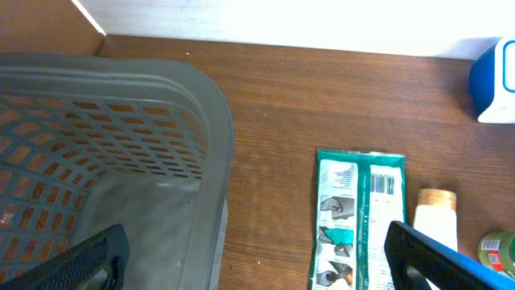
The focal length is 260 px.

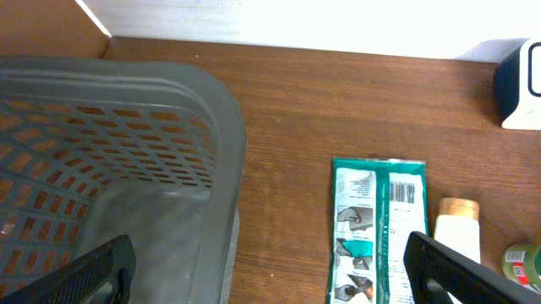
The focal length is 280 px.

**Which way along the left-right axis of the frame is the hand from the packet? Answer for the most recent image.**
left

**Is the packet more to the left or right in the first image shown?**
right

